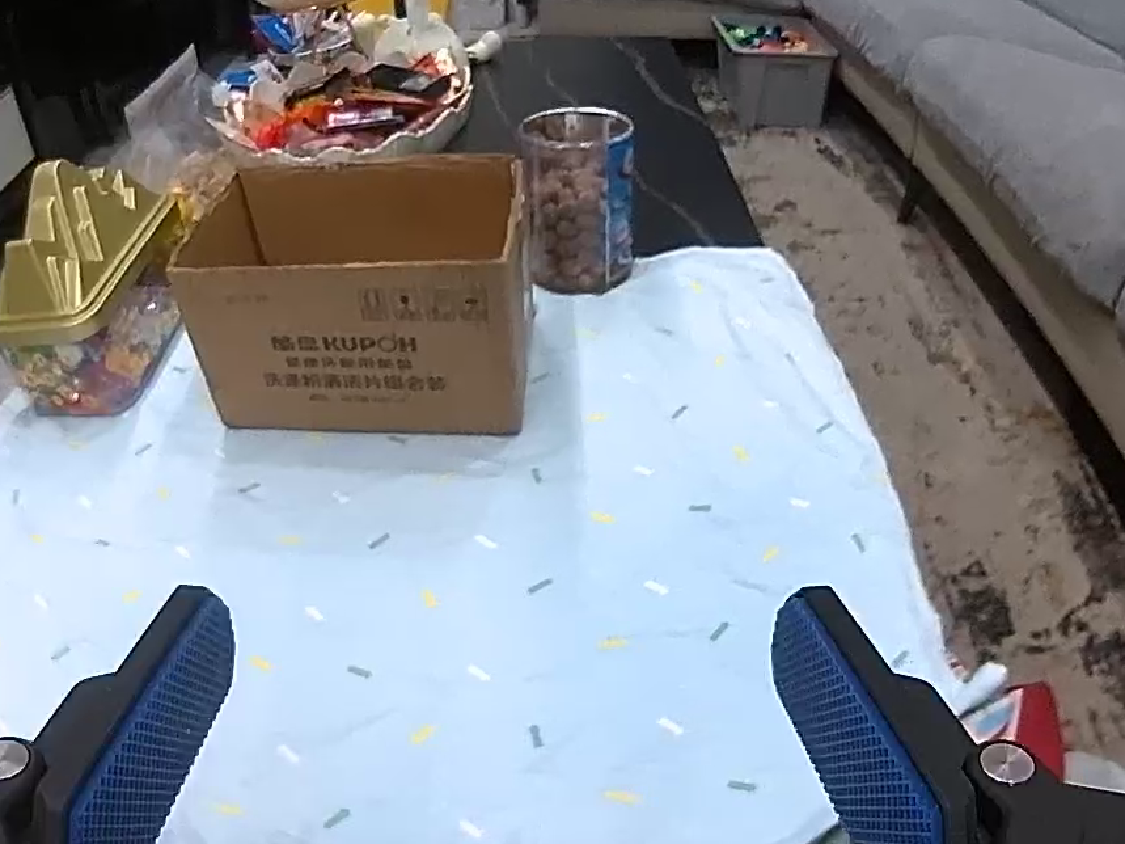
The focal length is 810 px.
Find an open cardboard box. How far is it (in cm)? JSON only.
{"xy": [368, 306], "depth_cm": 51.3}
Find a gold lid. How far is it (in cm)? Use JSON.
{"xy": [87, 306], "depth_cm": 58.1}
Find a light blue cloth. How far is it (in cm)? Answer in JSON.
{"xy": [440, 581], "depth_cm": 49.1}
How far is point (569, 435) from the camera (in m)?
0.581
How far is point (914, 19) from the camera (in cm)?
135.2
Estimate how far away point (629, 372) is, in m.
0.626
